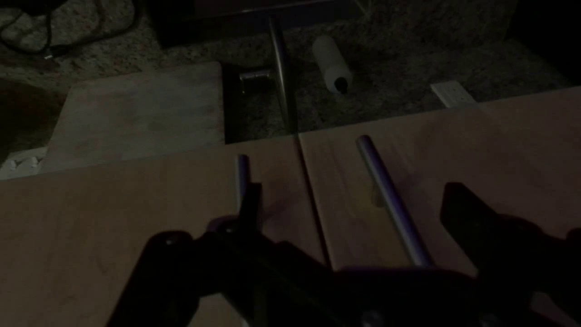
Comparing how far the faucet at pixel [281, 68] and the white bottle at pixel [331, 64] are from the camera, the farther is the white bottle.
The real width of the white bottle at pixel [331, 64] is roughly 6 cm.
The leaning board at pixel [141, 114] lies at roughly 74 cm from the camera.
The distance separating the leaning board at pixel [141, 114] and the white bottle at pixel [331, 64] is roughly 44 cm.
